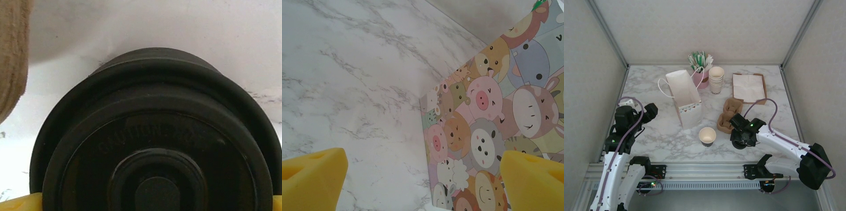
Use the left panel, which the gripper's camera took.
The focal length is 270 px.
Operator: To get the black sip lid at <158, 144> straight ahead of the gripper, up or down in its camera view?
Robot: up
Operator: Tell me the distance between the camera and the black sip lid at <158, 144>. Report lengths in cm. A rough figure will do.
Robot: 8
